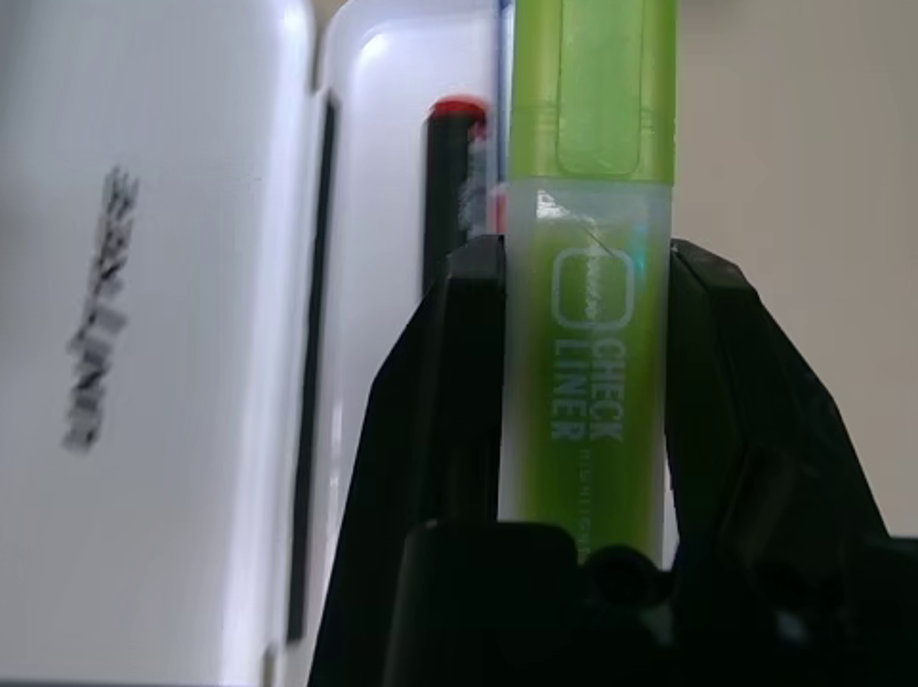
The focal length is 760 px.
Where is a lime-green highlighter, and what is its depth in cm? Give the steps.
Position in the image: (584, 235)
Edges: (507, 259), (669, 264)
Apparent size = √((669 − 507)² + (264 − 259)²) = 162 px
Actual size ≈ 2.3 cm
Distance = focal length × actual size ÷ apparent size = 760 × 2.3 ÷ 162 = 10.8 cm
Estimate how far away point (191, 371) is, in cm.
16.3
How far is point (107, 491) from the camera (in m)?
0.142
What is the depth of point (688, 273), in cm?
10.7
